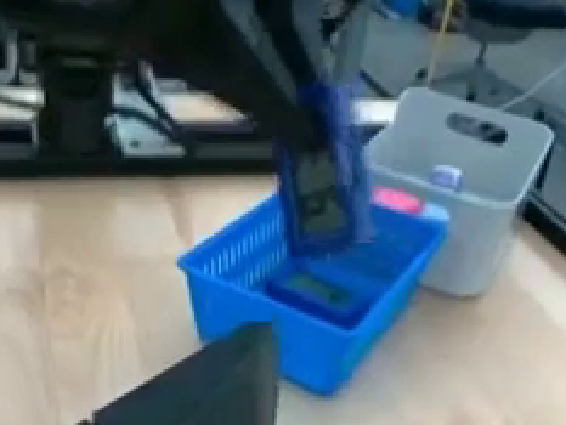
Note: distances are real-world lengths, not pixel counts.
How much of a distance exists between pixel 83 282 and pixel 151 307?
0.049m

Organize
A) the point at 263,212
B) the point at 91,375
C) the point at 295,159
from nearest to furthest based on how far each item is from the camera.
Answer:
the point at 295,159 → the point at 91,375 → the point at 263,212

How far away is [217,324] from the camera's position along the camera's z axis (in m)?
0.453

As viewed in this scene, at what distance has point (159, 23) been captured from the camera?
30.0cm

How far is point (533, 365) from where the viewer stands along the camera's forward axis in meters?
0.486

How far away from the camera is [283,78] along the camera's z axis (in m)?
0.292

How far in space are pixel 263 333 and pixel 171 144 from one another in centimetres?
57.0

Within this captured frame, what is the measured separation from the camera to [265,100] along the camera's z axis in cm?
29.4

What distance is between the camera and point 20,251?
535 millimetres

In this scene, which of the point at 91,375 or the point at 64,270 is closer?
the point at 91,375

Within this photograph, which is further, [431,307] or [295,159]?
[431,307]

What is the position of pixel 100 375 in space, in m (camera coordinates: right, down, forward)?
(-0.096, 0.088, 0.439)

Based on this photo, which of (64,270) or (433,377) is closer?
(433,377)

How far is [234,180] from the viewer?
26.11 inches

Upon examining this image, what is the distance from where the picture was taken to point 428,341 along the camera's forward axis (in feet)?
1.632

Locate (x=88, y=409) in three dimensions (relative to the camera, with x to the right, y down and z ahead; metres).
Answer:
(-0.097, 0.100, 0.416)

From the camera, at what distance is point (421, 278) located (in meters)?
0.547

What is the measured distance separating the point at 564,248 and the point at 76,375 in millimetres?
393

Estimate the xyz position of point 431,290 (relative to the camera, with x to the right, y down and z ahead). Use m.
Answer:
(0.107, 0.055, 0.551)

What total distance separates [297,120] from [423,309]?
0.274 metres

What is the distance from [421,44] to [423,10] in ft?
0.677

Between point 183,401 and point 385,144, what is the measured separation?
0.623 meters

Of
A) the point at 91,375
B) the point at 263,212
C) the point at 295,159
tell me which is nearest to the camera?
the point at 295,159
